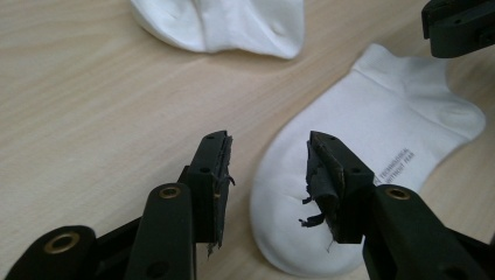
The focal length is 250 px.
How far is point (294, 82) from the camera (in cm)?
16.9
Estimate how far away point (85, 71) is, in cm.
14.5
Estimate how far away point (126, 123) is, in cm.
13.5
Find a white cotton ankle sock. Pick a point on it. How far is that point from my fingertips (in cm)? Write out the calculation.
Where the fingertips would meet: pixel (270, 154), depth ≈ 11.2 cm
White cotton ankle sock: pixel (257, 26), depth ≈ 17.0 cm
Forward = object depth − fingertip depth = 17.0 − 11.2 = 5.8 cm
Right of the fingertips ≈ -0.3 cm
Down from the fingertips ≈ -8.3 cm
Distance = √(forward² + right² + down²) = √(5.8² + (-0.3)² + (-8.3)²) = 10.1 cm
